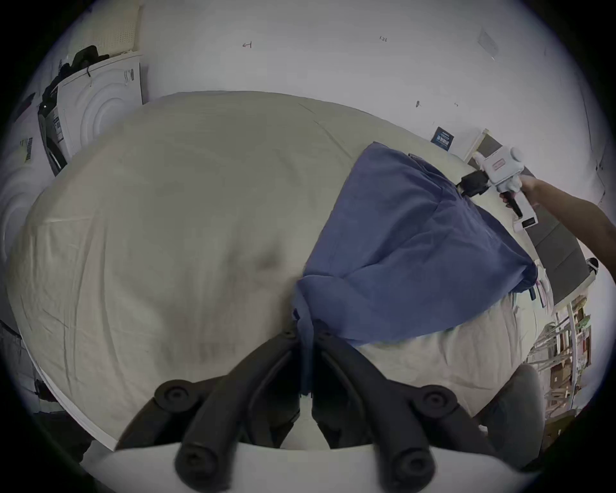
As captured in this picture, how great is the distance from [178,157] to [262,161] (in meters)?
0.138

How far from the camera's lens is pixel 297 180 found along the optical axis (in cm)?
22.9

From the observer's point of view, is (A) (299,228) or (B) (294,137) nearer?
(A) (299,228)

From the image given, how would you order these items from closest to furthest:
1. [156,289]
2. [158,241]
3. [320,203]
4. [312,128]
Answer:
[156,289] < [158,241] < [320,203] < [312,128]

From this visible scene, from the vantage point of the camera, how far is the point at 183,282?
0.130 meters

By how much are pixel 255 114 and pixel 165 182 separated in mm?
324

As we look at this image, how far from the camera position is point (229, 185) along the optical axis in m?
0.198

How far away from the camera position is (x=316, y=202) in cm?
21.5

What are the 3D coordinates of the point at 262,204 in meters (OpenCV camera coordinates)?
(-0.051, -0.047, 0.193)

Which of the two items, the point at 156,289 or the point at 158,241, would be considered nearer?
the point at 156,289

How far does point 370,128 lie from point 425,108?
69.4 cm

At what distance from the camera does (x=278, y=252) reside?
172 mm

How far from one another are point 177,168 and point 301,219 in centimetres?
19.3

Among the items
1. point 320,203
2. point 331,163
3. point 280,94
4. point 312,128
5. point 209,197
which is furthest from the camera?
point 280,94

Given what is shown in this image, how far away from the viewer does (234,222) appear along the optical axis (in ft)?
0.562

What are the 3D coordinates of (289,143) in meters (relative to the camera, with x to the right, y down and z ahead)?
(-0.033, -0.184, 0.289)

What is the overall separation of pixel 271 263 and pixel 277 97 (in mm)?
797

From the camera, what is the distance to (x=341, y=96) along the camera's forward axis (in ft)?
2.454

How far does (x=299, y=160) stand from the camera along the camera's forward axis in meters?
0.259

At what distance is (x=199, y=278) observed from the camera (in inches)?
5.38

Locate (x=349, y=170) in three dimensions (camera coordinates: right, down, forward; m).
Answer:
(0.067, -0.125, 0.276)

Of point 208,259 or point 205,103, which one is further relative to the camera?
point 205,103

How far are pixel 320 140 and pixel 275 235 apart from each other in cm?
26.0
